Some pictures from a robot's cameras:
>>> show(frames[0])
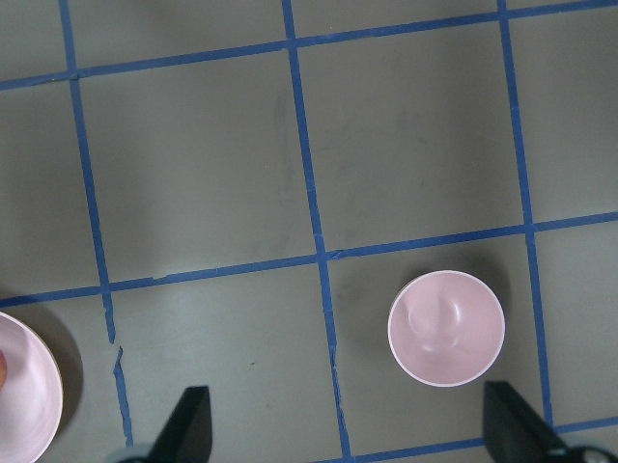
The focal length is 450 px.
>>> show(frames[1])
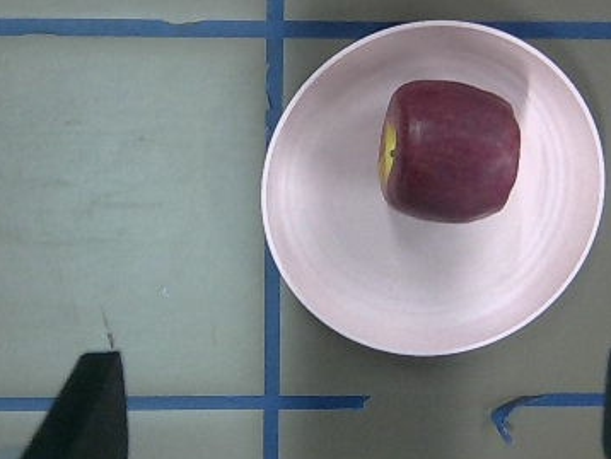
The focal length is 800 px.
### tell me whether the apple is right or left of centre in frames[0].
left

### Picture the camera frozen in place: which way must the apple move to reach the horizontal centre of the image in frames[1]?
left

